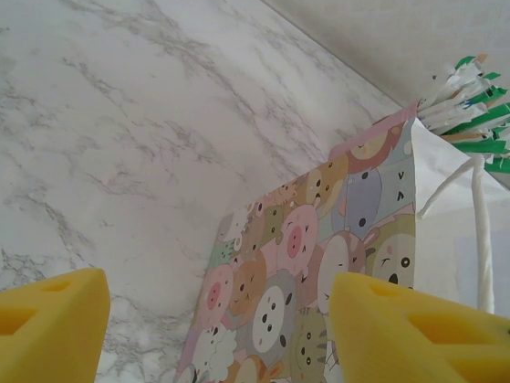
1. Do I correct left or right to get aligned with the cartoon-printed bag at 259,341? Format: JSON
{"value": "right"}
2. Compute the up-down displacement of the cartoon-printed bag at 259,341 from the gripper's pointing axis in the end effector's frame. [mm] Format: JSON Use signs: + is up.
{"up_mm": -171}
3. What's the forward offset of the cartoon-printed bag at 259,341 from the fingertips along the tool axis (mm)? Format: JSON
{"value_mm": 110}
